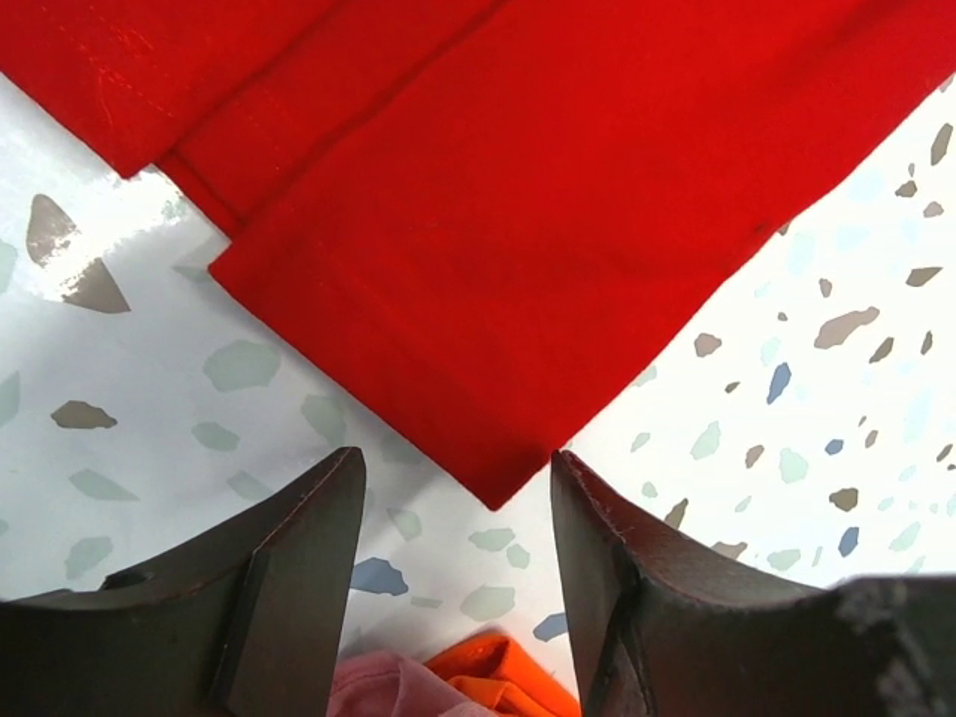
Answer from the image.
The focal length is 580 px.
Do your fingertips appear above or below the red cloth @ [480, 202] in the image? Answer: Below
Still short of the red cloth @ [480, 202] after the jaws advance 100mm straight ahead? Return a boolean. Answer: False
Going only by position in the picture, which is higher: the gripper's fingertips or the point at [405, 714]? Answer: The gripper's fingertips
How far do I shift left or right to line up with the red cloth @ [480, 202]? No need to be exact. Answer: Right by 7mm
